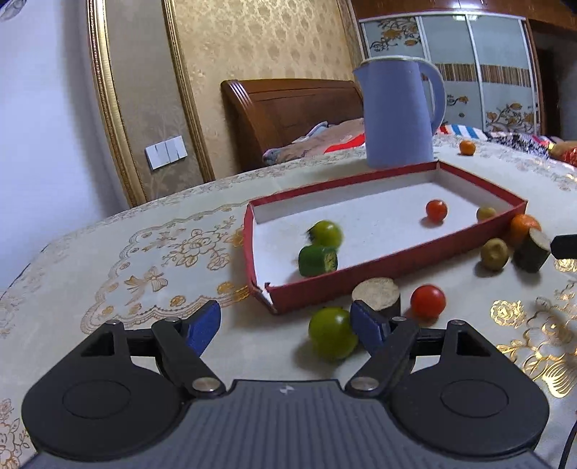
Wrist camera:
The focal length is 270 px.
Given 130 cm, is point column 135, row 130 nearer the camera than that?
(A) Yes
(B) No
(A)

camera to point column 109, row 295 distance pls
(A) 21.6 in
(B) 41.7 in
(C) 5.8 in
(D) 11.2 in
(D)

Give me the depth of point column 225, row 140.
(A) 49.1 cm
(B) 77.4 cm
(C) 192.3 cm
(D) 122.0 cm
(D)

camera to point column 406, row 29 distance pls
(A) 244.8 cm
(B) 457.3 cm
(A)

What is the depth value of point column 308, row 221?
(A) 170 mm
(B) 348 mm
(B)

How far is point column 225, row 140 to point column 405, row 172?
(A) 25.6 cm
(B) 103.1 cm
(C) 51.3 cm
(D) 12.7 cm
(B)

